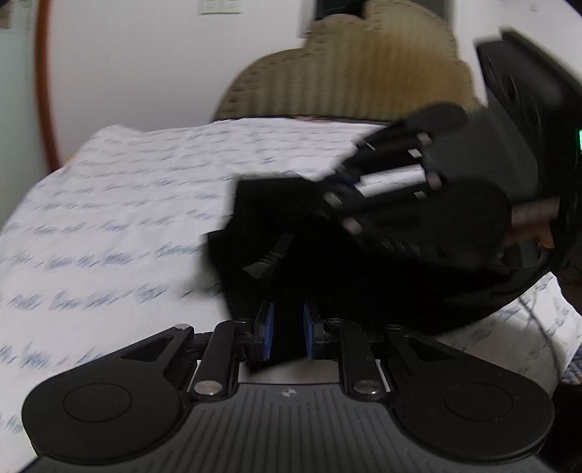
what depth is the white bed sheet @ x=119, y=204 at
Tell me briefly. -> 350 mm.
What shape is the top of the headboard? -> It is curved, rising in an arch toward the middle.
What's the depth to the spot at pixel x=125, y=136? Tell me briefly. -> Maybe 604 mm.
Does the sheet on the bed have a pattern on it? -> Yes, it does.
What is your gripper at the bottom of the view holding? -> Nothing clearly visible.
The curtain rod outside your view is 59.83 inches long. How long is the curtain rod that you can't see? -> 59.83 inches
